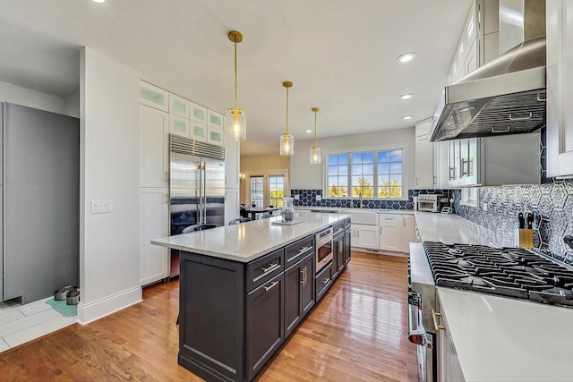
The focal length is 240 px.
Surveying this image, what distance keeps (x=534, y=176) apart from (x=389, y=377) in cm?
161

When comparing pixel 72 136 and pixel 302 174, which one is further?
pixel 302 174

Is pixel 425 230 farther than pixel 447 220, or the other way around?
pixel 447 220

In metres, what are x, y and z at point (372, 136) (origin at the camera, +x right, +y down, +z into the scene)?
(1.98, -1.25, 5.40)

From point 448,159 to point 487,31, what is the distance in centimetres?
125

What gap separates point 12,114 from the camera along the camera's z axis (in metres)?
2.55

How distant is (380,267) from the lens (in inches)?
156

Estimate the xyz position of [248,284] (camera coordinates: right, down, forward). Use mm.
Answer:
(-233, 576, 1443)

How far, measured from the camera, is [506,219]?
1.92 metres

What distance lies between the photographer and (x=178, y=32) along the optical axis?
2.04 m

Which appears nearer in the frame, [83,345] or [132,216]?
[83,345]

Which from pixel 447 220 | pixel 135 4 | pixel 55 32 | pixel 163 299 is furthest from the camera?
pixel 447 220

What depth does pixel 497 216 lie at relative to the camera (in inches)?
83.3

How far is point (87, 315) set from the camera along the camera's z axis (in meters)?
2.27

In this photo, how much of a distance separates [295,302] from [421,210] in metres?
3.70

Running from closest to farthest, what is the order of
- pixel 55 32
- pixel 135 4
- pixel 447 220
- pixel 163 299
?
pixel 135 4 < pixel 55 32 < pixel 163 299 < pixel 447 220

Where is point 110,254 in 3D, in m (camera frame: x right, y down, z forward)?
(-1.85, 0.67, 2.47)

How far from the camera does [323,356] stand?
1.84 meters

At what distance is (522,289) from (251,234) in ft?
5.57

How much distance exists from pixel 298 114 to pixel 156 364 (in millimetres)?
3727

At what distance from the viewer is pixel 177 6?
1.77 meters

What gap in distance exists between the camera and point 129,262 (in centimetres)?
264

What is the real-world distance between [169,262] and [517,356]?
3567 mm
